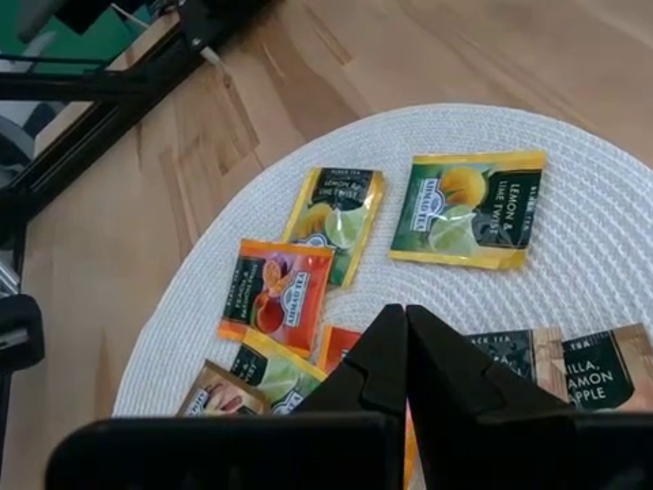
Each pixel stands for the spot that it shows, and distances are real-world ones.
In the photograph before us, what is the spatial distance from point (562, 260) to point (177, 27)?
46.1 cm

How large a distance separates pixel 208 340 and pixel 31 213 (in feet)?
1.239

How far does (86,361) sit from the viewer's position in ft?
1.211

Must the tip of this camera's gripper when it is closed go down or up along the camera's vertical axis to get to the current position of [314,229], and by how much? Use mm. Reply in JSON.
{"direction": "up", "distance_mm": 29}

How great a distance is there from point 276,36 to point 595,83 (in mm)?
302

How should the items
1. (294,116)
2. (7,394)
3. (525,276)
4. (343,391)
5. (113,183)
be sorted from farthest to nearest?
(113,183) → (7,394) → (294,116) → (525,276) → (343,391)

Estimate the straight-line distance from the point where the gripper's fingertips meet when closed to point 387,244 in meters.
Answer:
0.146

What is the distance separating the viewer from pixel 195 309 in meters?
0.320

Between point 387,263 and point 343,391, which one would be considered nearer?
point 343,391

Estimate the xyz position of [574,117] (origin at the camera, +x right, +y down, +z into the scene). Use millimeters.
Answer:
(131, -67, 222)

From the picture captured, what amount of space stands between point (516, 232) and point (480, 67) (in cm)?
12.3

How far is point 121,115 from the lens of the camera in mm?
498

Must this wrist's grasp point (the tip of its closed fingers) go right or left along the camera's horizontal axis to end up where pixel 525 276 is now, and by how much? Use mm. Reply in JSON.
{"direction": "right", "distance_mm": 74}

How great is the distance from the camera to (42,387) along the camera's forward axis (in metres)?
0.389

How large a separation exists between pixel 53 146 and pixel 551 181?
21.32 inches

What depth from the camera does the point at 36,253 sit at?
514mm

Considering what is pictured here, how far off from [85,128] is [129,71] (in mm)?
92

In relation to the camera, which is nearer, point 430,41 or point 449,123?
point 449,123

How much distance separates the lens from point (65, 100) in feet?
1.603

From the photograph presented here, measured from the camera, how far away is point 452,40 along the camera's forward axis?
29.6 centimetres

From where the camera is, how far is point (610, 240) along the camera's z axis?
186mm

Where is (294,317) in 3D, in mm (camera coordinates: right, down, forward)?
(-18, 43, 262)

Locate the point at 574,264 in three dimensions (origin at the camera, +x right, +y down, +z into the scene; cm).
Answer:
(11.2, 0.9, 19.0)

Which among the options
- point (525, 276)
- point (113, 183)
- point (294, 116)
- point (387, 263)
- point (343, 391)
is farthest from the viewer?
point (113, 183)

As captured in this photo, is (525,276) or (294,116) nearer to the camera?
(525,276)

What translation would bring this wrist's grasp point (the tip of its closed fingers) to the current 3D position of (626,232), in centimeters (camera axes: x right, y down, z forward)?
(11.3, -2.5, 7.5)

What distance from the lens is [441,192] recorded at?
0.244 m
